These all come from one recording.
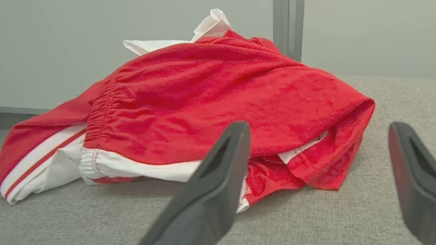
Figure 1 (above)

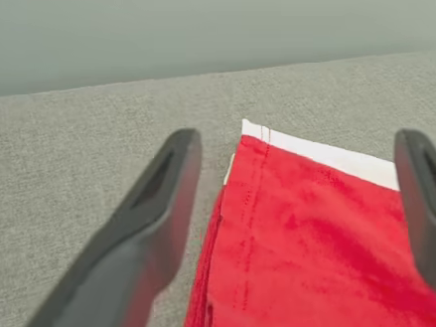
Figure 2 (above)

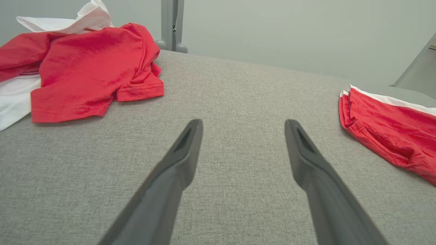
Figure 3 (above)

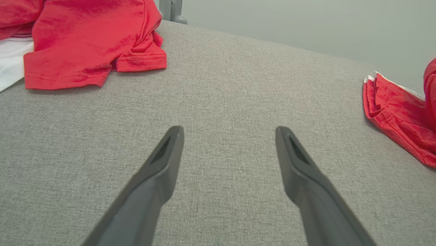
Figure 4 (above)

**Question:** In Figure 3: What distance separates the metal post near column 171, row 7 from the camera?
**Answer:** ~0.600 m.

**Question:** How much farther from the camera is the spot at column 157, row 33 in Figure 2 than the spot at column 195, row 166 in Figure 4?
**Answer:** 0.414 m.

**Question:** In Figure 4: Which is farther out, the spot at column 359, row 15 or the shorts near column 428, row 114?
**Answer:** The spot at column 359, row 15.

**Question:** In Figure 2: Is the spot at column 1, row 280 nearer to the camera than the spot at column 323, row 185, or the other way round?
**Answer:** The spot at column 1, row 280.

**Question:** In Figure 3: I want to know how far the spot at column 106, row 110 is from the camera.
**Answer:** ~0.246 m.

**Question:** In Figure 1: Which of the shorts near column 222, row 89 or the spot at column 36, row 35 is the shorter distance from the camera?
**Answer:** The shorts near column 222, row 89.

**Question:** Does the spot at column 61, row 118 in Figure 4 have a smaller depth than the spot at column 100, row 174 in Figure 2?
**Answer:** Yes.

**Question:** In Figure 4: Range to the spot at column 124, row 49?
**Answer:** ~0.255 m.

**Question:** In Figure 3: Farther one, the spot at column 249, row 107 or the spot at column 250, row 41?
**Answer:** The spot at column 250, row 41.

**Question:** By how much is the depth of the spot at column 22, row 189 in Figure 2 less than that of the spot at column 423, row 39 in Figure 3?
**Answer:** 0.414 m.

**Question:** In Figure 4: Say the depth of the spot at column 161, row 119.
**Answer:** ~0.223 m.

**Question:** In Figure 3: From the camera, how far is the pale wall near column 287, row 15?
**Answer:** ~0.623 m.

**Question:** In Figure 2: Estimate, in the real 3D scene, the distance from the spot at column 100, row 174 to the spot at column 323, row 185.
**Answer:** ~0.117 m.

